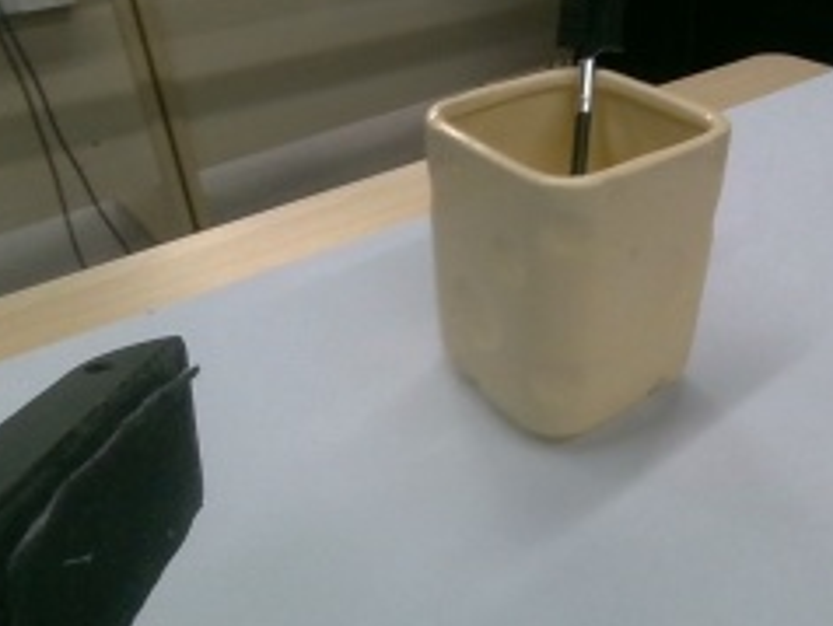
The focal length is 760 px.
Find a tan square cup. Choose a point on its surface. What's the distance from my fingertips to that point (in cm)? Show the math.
Where the fingertips would meet: pixel (536, 362), depth ≈ 11.2 cm
Tan square cup: pixel (572, 253), depth ≈ 22.5 cm
Forward = object depth − fingertip depth = 22.5 − 11.2 = 11.3 cm
Right of the fingertips ≈ 2.1 cm
Down from the fingertips ≈ -2.6 cm
Total distance = √(forward² + right² + down²) = √(11.3² + 2.1² + (-2.6)²) = 11.8 cm
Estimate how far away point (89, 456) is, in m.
0.067
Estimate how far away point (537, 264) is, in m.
0.230
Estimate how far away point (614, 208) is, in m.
0.222
